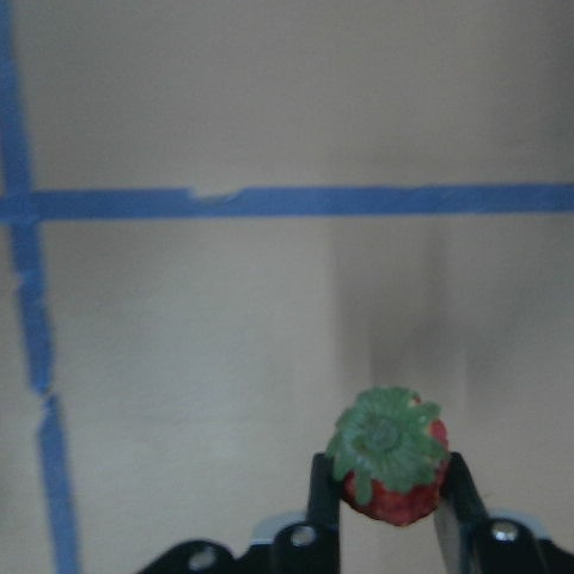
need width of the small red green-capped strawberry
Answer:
0.030 m
